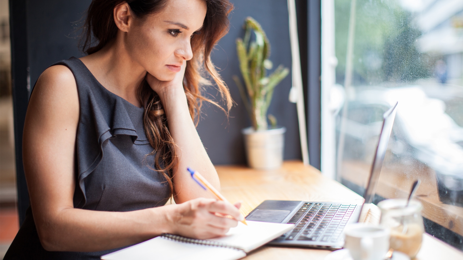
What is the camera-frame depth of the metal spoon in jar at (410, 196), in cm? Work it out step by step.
Edge pixels: (418, 179), (403, 231)
Physical size across the view: about 10.3 cm
Apparent size = sqrt((418 - 403)^2 + (231 - 179)^2) = 54 px
Focal length: about 340 px
Depth = focal length * physical size / apparent size = 340 * 10.3 / 54 = 64.9 cm
